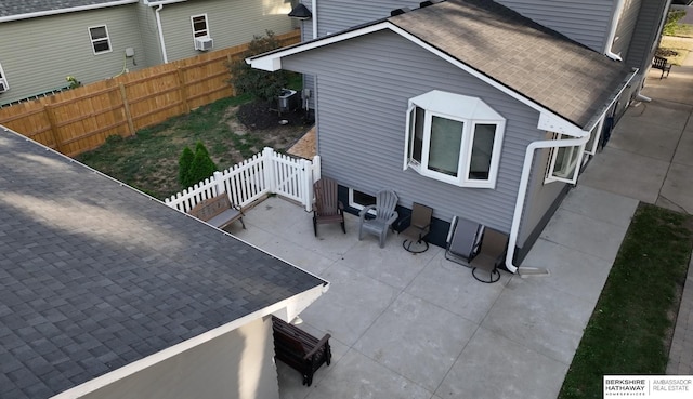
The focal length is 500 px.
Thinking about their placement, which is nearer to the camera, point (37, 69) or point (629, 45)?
point (629, 45)

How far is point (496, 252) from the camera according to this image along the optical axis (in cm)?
940

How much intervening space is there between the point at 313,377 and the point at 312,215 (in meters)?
4.58

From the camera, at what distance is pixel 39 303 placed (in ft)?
12.9

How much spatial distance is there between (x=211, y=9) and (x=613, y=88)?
1597 cm

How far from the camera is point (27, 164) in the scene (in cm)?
715

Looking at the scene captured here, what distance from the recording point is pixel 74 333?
364cm

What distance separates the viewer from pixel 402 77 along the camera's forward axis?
912 cm

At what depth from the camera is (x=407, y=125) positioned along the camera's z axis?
9.32 m

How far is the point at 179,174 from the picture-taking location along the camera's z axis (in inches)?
481

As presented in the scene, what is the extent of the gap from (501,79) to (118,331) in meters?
6.42

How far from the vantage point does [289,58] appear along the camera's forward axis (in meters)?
10.1

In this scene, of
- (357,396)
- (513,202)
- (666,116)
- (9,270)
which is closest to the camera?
(9,270)

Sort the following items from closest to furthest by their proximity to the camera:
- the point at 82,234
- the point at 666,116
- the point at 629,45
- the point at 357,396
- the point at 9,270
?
1. the point at 9,270
2. the point at 82,234
3. the point at 357,396
4. the point at 629,45
5. the point at 666,116

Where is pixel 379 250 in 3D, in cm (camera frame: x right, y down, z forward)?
(67, 104, 1015)

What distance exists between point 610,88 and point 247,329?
778 centimetres

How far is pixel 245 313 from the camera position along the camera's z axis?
4391mm

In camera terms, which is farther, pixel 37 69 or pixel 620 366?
pixel 37 69

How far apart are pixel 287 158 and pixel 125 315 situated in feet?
25.0

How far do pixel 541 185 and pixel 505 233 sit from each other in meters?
1.11

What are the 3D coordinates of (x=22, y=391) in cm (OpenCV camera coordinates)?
(-200, 119, 306)

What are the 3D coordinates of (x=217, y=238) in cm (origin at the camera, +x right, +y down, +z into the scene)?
(-155, 47, 597)

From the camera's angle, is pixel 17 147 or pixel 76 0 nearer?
pixel 17 147
